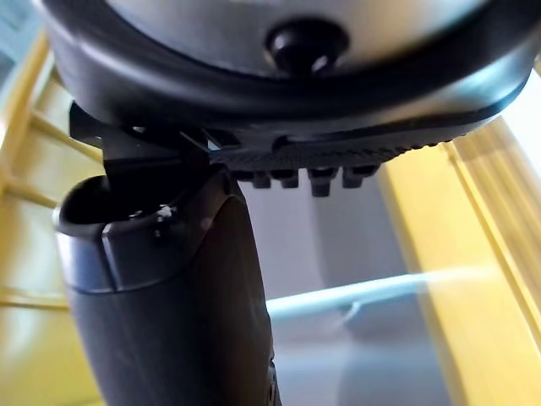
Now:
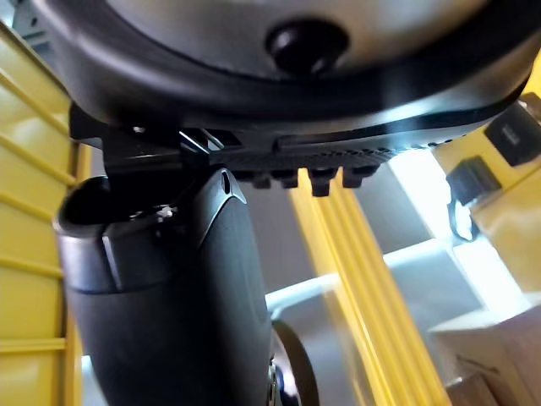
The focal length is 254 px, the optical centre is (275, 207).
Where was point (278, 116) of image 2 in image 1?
on the gripper
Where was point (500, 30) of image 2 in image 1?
on the gripper
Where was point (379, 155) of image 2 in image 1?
on the gripper
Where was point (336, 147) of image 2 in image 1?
on the gripper
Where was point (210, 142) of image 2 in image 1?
on the gripper
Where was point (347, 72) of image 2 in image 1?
on the gripper
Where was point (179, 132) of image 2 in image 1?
on the gripper
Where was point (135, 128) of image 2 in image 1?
on the gripper
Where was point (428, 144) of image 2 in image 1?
on the gripper
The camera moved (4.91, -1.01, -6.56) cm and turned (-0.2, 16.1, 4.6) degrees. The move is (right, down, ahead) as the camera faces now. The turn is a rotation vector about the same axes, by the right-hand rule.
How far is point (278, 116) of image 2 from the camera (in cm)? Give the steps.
Match in image 1: it moves with the camera, so can't triangulate
Depth ≈ 5.2 cm
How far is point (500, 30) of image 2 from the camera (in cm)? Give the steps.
Match in image 1: it moves with the camera, so can't triangulate
Depth ≈ 4.3 cm
